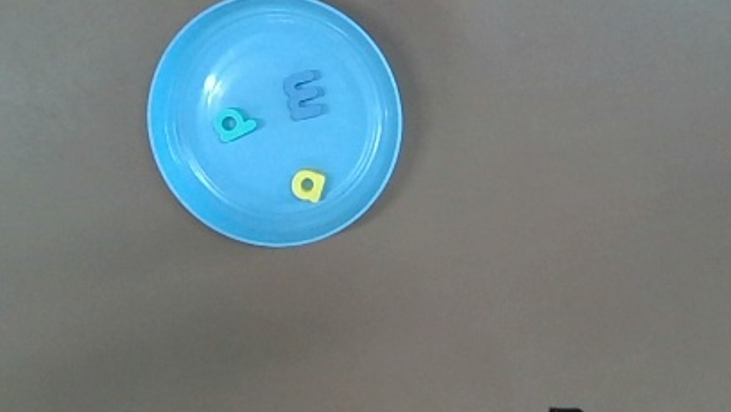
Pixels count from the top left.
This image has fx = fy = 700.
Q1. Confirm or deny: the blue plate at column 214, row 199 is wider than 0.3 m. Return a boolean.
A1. false

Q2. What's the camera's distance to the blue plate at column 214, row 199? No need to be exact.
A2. approx. 0.56 m

